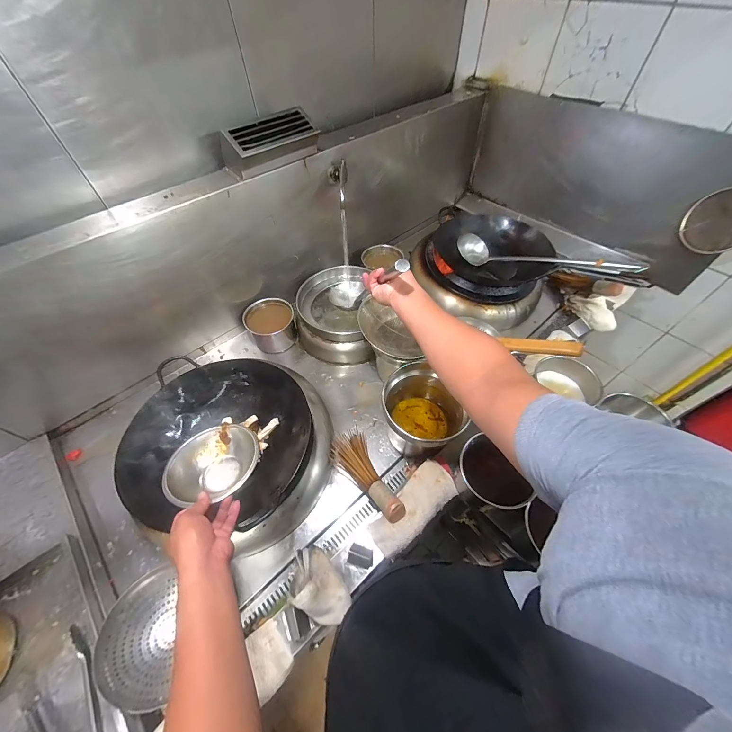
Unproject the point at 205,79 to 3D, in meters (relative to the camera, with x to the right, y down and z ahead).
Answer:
(-0.419, -0.748, 0.809)

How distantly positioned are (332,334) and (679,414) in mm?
1667

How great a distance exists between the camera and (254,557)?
0.779 m

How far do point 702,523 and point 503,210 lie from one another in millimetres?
1708

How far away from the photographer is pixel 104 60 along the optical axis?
691 mm

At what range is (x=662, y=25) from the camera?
907 mm

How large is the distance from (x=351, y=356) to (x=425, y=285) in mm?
436

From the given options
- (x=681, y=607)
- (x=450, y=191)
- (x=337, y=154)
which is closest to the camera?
(x=681, y=607)

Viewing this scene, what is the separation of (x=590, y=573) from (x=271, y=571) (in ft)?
2.619

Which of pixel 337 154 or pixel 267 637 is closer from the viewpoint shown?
pixel 267 637

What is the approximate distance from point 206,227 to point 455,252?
2.876 ft

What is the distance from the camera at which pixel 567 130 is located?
1220 mm

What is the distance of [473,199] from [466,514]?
1.536 meters

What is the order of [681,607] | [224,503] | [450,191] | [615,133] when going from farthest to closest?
[450,191], [615,133], [224,503], [681,607]

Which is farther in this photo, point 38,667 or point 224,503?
point 38,667

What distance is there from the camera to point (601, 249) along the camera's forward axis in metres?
1.362

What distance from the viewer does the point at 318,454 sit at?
0.836m

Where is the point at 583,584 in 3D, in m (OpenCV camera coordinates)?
(0.140, 0.141, 0.199)

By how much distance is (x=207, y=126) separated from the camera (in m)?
0.873

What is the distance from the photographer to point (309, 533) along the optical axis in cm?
81.0

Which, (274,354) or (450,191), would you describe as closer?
(274,354)

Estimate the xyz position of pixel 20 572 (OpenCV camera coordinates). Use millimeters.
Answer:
(-808, 482, 723)

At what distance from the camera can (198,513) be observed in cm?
49.0
